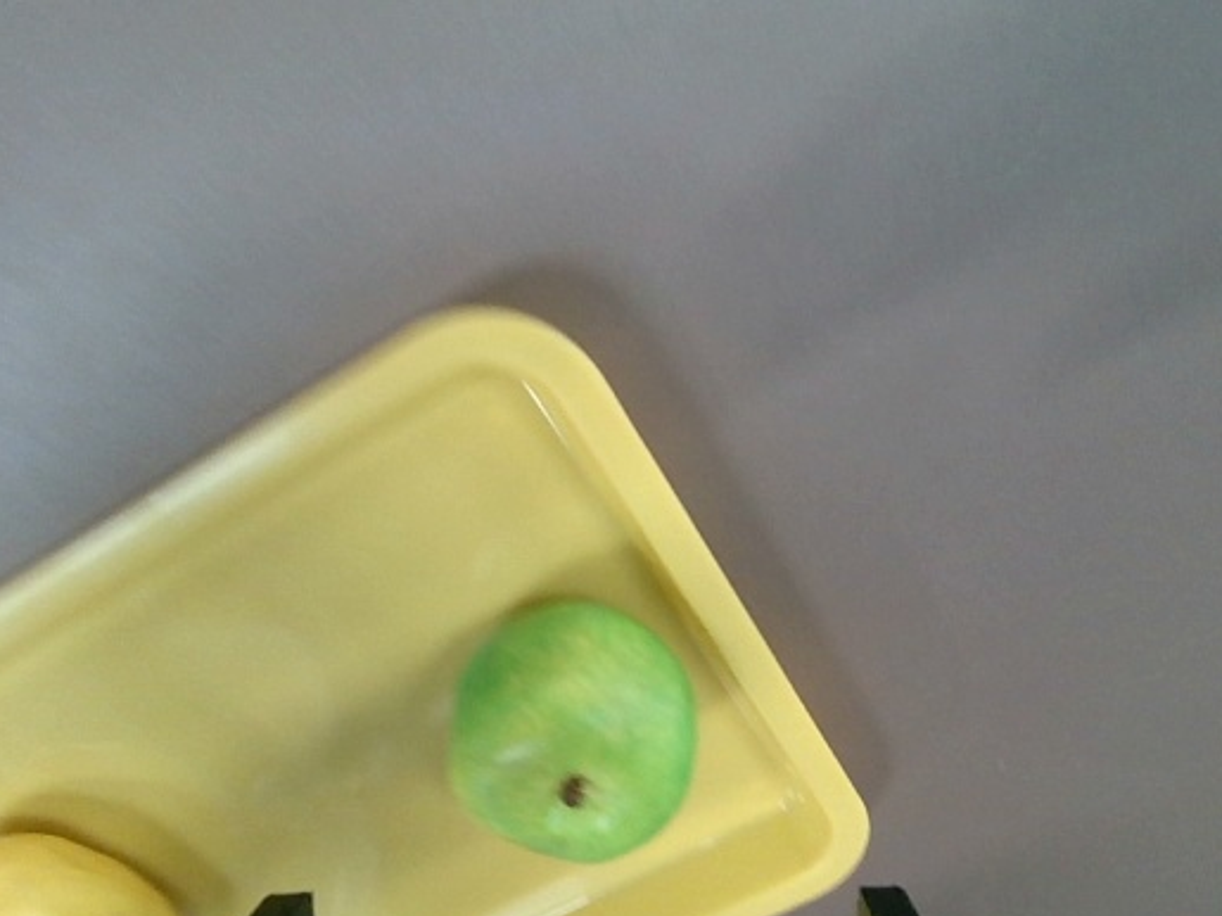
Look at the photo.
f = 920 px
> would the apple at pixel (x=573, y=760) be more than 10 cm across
nope
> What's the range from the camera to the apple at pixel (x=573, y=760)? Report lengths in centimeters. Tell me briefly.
Depth: 27.0 cm.
